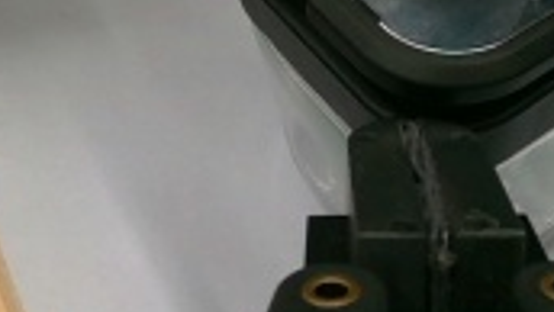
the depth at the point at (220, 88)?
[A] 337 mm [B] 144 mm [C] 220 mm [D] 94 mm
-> C
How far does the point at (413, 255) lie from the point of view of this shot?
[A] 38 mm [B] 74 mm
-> B
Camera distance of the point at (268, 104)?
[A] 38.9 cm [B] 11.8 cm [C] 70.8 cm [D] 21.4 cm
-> D
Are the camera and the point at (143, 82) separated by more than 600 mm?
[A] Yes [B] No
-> B
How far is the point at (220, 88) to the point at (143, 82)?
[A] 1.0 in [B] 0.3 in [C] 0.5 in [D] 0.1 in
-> A
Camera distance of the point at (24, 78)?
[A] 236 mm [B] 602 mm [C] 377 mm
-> A
